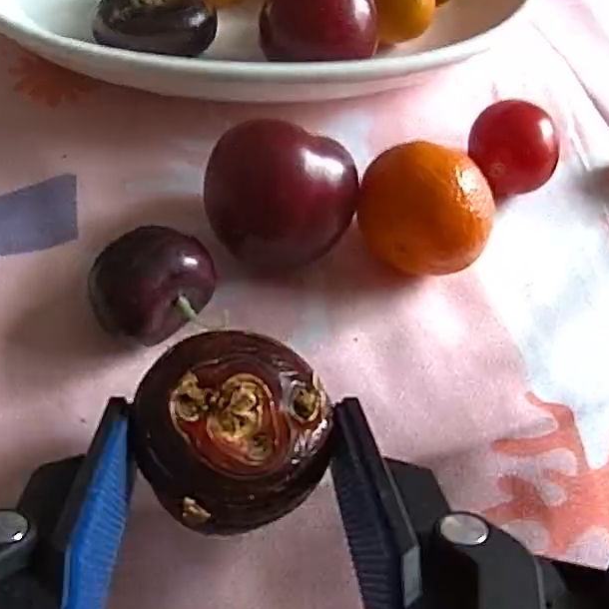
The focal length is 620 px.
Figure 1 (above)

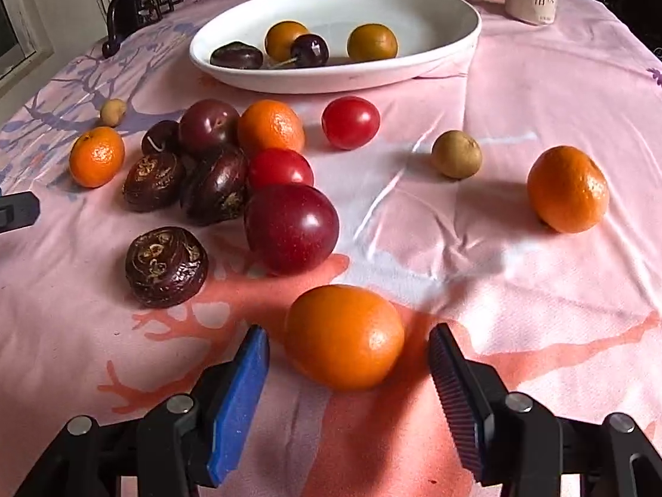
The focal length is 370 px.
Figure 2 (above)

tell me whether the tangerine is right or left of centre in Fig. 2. left
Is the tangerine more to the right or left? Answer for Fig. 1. right
